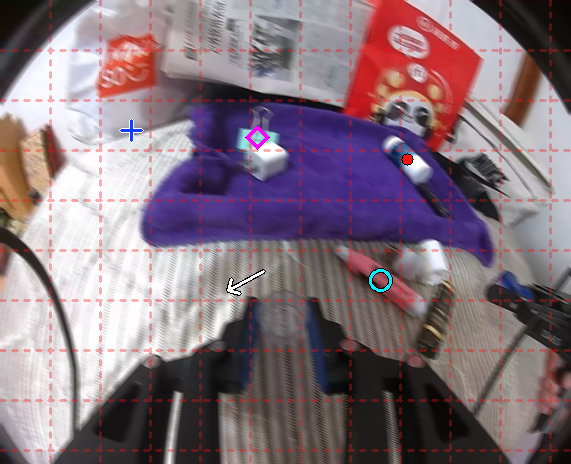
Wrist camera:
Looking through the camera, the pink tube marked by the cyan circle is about 0.15 m away.
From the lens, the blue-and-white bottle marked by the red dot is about 0.25 m away.
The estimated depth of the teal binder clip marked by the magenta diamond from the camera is 0.22 m.
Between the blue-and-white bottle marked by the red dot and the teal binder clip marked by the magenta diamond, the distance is 0.20 m.
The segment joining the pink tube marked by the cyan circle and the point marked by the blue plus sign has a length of 0.36 m.
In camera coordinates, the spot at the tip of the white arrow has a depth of 0.14 m.
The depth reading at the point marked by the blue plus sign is 0.23 m.
